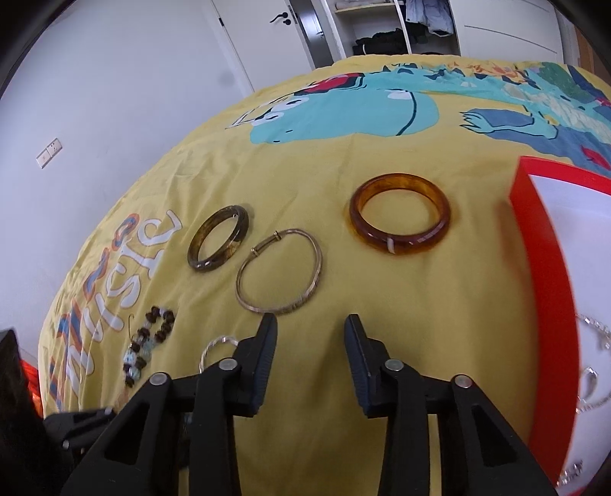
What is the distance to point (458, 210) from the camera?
14.0 cm

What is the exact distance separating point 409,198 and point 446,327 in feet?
0.337

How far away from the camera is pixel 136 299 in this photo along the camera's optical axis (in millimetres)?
195

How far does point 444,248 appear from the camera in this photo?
129mm

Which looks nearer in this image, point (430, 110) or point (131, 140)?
point (430, 110)

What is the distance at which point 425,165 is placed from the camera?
0.177m

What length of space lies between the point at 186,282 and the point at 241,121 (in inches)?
17.61

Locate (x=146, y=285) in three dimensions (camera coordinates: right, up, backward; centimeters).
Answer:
(-17.4, -2.6, -20.4)

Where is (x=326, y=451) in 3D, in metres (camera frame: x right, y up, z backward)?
(0.008, -0.092, -0.085)

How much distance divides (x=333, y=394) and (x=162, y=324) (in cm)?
15.1

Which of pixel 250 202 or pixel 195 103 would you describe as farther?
pixel 195 103

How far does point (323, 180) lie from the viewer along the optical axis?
0.204m

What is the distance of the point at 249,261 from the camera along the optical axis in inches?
7.09

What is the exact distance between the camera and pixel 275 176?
0.780 feet

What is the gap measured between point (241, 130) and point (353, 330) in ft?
1.470

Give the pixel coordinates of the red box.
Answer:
[550, 290]

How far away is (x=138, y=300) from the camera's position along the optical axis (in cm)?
19.4

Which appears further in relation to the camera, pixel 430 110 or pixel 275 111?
pixel 275 111
